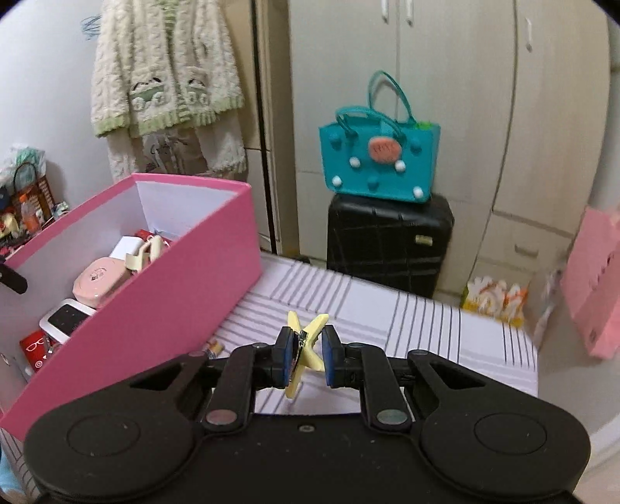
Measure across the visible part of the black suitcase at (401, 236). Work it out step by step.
Actual size ≈ 34.5 cm
Edges: (328, 215), (446, 250)
Size in the image = sqrt((446 - 328)^2 + (250 - 215)^2) = 123 px
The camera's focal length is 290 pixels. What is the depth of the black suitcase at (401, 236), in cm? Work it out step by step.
Distance from the camera = focal length * actual size / size in the image = 290 * 34.5 / 123 = 81.3 cm
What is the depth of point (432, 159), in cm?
65.0
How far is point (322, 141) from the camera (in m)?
0.73
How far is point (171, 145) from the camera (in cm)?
129.6
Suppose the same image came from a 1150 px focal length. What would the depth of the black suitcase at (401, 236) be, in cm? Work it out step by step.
Distance from the camera = focal length * actual size / size in the image = 1150 * 34.5 / 123 = 322.6 cm
